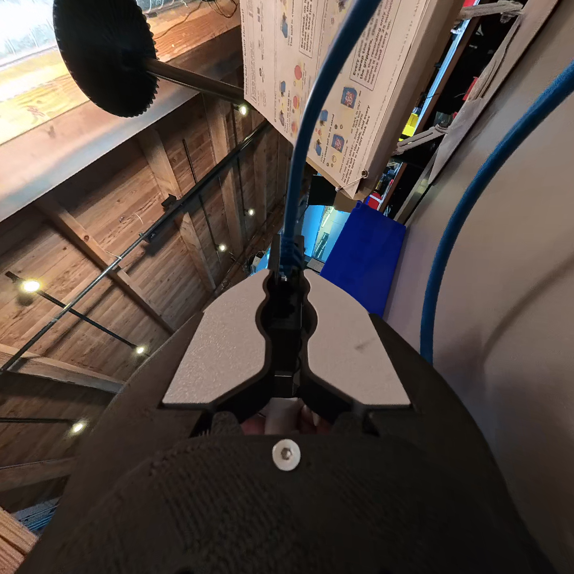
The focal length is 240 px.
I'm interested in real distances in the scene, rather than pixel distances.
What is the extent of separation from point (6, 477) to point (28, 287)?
247.6 cm

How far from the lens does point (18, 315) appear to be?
2406 millimetres

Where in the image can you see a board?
(341,77)

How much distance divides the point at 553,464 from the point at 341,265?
304 mm

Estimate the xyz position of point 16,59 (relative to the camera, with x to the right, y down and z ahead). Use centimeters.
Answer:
(-152.9, -128.6, 136.2)

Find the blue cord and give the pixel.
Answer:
(302, 140)

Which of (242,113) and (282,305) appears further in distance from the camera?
(242,113)

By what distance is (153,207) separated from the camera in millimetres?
3365

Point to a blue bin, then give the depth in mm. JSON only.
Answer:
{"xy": [363, 261], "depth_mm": 376}

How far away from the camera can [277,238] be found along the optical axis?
0.17m

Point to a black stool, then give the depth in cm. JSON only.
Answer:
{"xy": [102, 53], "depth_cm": 87.5}

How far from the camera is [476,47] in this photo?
1161 millimetres

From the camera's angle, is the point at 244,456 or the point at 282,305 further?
the point at 282,305

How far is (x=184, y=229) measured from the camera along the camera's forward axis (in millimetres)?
3951

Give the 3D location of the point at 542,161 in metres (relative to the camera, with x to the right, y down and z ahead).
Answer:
(0.148, -0.073, 0.140)

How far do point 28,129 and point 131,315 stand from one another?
291.3 centimetres

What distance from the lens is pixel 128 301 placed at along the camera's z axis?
368.2 centimetres

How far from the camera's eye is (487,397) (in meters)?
0.10

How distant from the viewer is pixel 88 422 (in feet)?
12.88

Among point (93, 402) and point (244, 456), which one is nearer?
point (244, 456)

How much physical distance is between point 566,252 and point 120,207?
366.1cm
